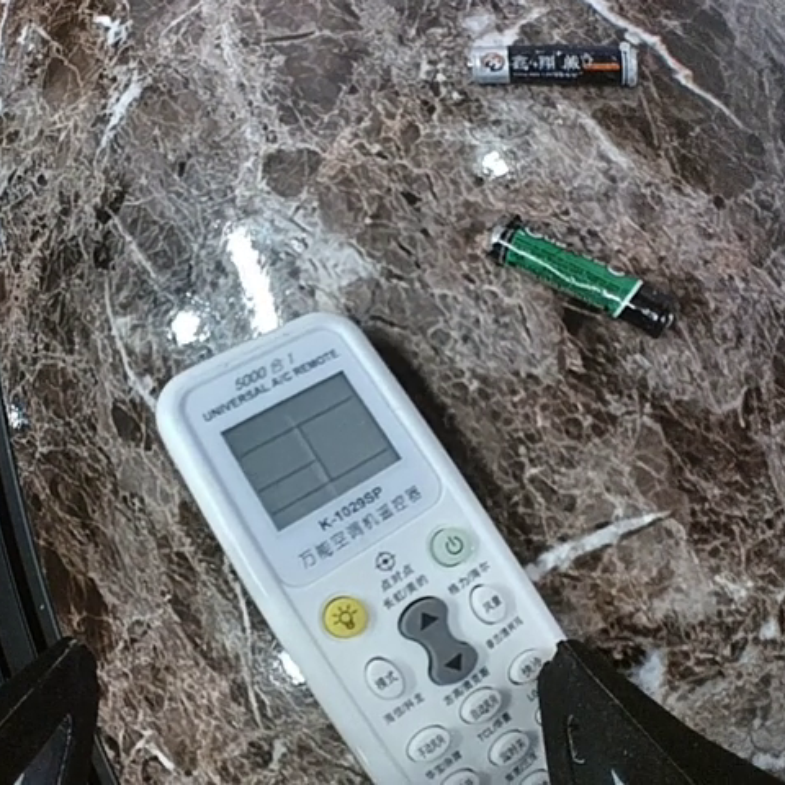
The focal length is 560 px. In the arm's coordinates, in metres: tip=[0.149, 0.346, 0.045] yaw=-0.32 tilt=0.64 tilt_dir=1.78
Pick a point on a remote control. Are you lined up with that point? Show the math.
Remote control: pixel (380, 573)
Going straight down, the gripper lands at: (321, 678)
Error right in the picture ≈ 0.008 m
Error up in the picture ≈ 0.020 m
Picture right, in the arm's axes = (cos(yaw), sin(yaw)) = (cos(-0.32), sin(-0.32)) = (0.949, -0.315)
Picture up, in the arm's axes = (-sin(yaw), cos(yaw)) = (0.315, 0.949)
Move = error right × picture right + error up × picture up = 0.008 × (0.949, -0.315) + 0.020 × (0.315, 0.949) = (0.014, 0.016) m
Target = tip + move = (0.149, 0.346) + (0.014, 0.016) = (0.163, 0.362) m
Distance to move = √(0.014² + 0.016²) = 0.021 m
Lined up (within 0.02 m)? 0.021 ≥ 0.02, so no
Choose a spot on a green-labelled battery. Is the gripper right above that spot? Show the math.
Green-labelled battery: pixel (591, 282)
Going straight down, the gripper lands at: (321, 678)
Error right in the picture ≈ 0.051 m
Error up in the picture ≈ 0.076 m
Picture right, in the arm's axes = (cos(yaw), sin(yaw)) = (cos(-0.32), sin(-0.32)) = (0.949, -0.315)
Picture up, in the arm's axes = (-sin(yaw), cos(yaw)) = (0.315, 0.949)
Move = error right × picture right + error up × picture up = 0.051 × (0.949, -0.315) + 0.076 × (0.315, 0.949) = (0.072, 0.056) m
Target = tip + move = (0.149, 0.346) + (0.072, 0.056) = (0.221, 0.402) m
Distance to move = √(0.072² + 0.056²) = 0.091 m
Lined up (within 0.02 m)? 0.091 ≥ 0.02, so no
